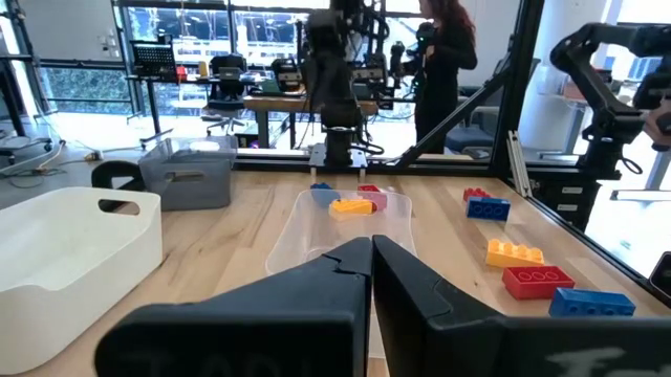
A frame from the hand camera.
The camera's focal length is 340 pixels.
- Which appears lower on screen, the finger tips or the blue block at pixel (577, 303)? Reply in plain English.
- In the picture, the blue block at pixel (577, 303) appears lower than the finger tips.
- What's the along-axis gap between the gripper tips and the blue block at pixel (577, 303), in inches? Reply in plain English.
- The forward offset of the blue block at pixel (577, 303) from the gripper's fingertips along the gripper's axis is 7.1 inches.
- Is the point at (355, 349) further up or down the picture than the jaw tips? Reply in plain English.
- In the picture, the point at (355, 349) appears further down.
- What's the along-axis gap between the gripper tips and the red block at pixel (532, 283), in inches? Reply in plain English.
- The forward offset of the red block at pixel (532, 283) from the gripper's fingertips along the gripper's axis is 8.7 inches.
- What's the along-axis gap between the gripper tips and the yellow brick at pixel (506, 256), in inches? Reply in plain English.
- The forward offset of the yellow brick at pixel (506, 256) from the gripper's fingertips along the gripper's axis is 11.1 inches.
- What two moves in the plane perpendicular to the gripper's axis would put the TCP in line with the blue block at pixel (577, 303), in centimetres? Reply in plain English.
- The sideways and vertical offset from the gripper's axis to the blue block at pixel (577, 303) is 22.6 centimetres right and 16.3 centimetres down.
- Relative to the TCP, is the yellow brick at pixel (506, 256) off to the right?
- yes
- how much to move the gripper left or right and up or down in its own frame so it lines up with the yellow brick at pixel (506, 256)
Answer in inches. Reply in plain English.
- The sideways and vertical offset from the gripper's axis to the yellow brick at pixel (506, 256) is 8.0 inches right and 6.7 inches down.
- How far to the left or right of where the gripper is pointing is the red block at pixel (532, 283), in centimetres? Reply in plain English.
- Centering the tool tip on the red block at pixel (532, 283) calls for a sideways translation of 20.3 centimetres right.
